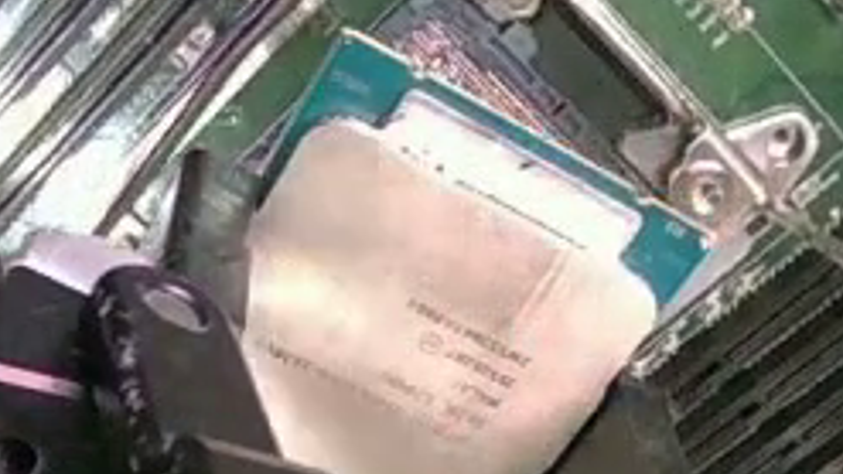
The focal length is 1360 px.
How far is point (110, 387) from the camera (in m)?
0.105
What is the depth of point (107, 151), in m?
0.194
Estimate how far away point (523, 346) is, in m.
0.145
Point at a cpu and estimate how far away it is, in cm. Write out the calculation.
Location: (459, 294)
Opposite edges: (254, 210), (591, 412)
Span in the image = sqrt((591 - 254)**2 + (412 - 210)**2) = 393 px
Physical span ~ 4.3 cm
Depth = focal length * physical span / span in the image = 1360 * 4.3 / 393 = 14.9 cm
